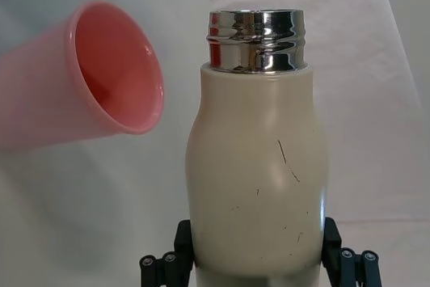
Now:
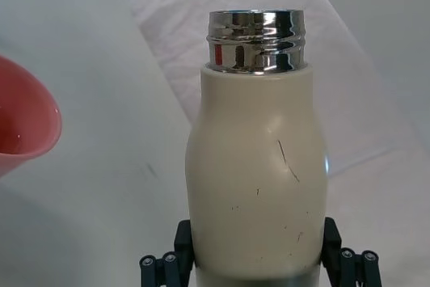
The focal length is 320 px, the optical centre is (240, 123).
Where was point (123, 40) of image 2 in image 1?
[198, 24]
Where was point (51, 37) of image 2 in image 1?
[143, 3]
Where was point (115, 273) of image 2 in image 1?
[140, 259]
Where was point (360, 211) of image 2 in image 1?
hidden
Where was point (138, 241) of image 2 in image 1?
[165, 231]
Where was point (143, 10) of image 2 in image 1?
out of view
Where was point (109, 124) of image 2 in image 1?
[169, 104]
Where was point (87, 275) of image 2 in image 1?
[118, 253]
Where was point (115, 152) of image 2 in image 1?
[168, 135]
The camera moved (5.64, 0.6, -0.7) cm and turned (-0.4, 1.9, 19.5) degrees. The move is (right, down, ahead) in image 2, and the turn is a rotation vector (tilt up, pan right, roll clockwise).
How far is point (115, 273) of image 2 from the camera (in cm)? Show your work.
Same point in image 1: (140, 259)
Lens distortion: small
Corrected for the turn = (140, 259) rotated by (0.4, -1.9, -19.5) degrees = (180, 285)
Parallax in x = 180 - 115 = 65 px
Pixels from centre = 180 - 240 = -60 px
Depth = (focal length * move right - pixels from centre * move ahead) / parallax = (320 * 5.64 - (-60) * (-0.7)) / 65 = (1804.8 - 42) / 65 = 1762.8 / 65 = 27.1 cm
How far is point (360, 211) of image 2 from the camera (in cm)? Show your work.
Same point in image 1: hidden, so can't triangulate
Depth by eye ~ 52.9 cm
